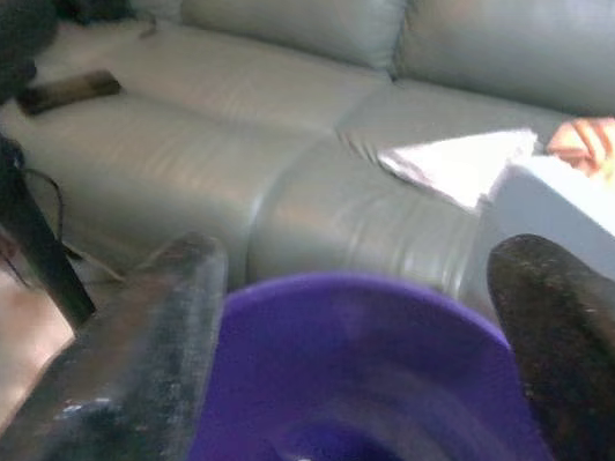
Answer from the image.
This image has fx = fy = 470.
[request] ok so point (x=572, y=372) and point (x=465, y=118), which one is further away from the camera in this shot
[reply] Point (x=465, y=118)
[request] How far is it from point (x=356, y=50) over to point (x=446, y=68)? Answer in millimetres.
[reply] 179 mm
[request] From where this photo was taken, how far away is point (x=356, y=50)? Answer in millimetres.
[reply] 900 mm
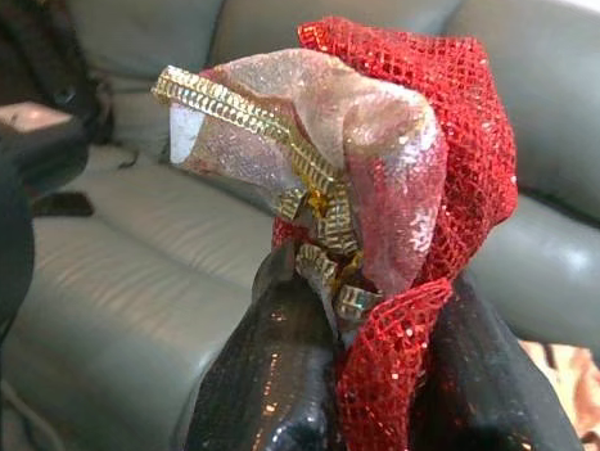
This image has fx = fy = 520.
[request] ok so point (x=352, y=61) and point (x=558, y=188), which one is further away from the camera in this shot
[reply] Point (x=558, y=188)
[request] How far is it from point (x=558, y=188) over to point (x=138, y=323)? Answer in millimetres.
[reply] 726 mm
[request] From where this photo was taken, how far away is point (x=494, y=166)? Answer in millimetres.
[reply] 66 mm
